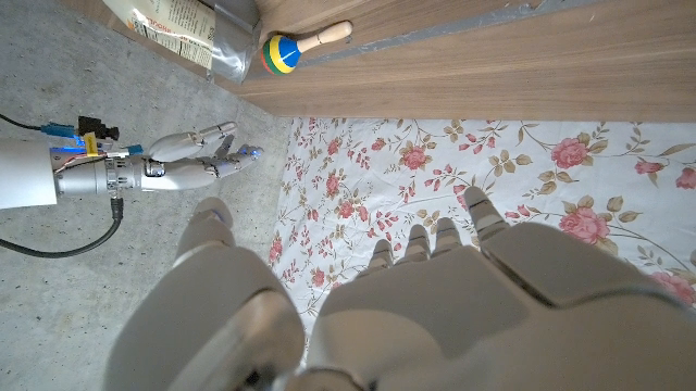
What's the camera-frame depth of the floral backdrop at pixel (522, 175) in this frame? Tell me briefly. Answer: Estimated at 45.5 centimeters.
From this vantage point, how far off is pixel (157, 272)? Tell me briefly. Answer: Around 80.7 centimeters.
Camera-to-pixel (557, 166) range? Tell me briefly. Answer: 42.4 centimeters from the camera.
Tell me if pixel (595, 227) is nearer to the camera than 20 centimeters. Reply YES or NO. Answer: NO
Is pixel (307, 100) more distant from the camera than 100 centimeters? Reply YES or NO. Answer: NO
